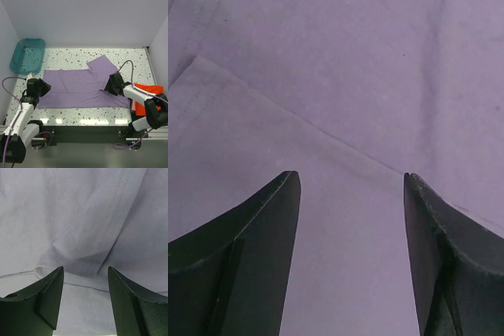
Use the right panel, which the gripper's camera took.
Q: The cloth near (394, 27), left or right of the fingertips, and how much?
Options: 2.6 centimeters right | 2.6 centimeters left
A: 2.6 centimeters right
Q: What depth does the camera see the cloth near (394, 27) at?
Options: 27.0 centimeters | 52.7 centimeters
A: 27.0 centimeters
